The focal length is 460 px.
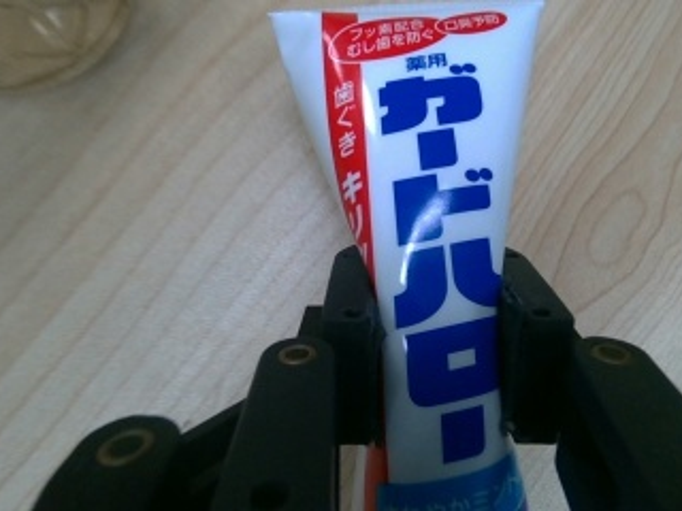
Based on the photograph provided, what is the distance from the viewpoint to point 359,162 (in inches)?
3.35

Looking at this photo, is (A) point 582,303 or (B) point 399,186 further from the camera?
(A) point 582,303

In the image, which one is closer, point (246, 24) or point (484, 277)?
point (484, 277)

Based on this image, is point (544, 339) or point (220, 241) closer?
point (544, 339)

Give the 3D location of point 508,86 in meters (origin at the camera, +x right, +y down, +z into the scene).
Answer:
(0.031, -0.031, 0.082)

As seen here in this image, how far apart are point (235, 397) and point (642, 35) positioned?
0.514ft

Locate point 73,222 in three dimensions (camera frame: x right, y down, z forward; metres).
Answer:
(-0.071, -0.009, 0.128)

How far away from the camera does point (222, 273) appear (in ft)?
0.41

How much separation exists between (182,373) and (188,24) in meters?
0.10

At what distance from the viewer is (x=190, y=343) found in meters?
0.12

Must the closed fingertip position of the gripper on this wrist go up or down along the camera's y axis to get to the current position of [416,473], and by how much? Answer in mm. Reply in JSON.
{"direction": "down", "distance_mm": 31}

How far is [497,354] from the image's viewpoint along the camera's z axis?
83mm

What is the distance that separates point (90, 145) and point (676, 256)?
6.55 inches

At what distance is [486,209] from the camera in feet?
0.27

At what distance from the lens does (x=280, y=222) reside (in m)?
0.13

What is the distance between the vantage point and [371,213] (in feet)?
0.28

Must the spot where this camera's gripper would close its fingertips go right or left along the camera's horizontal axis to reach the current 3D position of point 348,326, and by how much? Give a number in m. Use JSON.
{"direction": "left", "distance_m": 0.017}

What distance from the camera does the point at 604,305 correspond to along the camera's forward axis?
0.12 metres

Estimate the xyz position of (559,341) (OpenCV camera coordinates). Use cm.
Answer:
(3.6, 1.4, 7.3)

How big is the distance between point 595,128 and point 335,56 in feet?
0.28

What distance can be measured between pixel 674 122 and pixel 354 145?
107 mm

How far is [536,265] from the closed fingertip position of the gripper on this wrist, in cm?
3.8

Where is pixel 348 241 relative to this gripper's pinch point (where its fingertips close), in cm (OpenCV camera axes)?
(-1.6, -1.1, 1.4)

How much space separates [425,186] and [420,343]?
0.03 m

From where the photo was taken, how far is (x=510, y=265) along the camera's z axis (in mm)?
90
